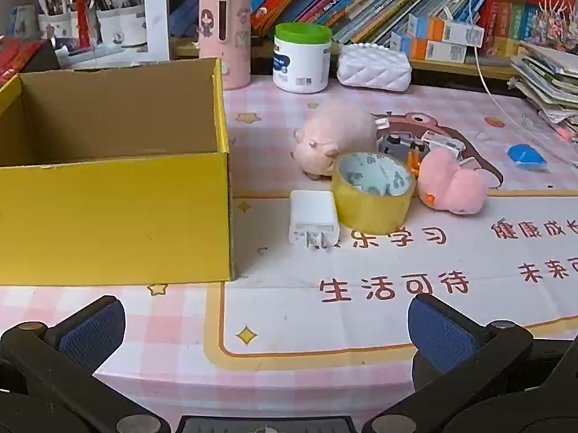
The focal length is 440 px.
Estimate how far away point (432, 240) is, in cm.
39.6
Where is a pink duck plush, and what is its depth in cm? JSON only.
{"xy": [451, 185], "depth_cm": 41.0}
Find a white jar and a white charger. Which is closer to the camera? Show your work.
White jar: pixel (302, 58), depth ≈ 64.4 cm
White charger: pixel (312, 220), depth ≈ 37.5 cm
Comparison: 37.5 < 64.4
Closer: white charger
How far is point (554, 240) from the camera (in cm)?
39.9
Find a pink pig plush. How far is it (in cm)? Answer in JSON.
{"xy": [334, 138], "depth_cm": 44.2}
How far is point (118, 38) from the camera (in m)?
0.867
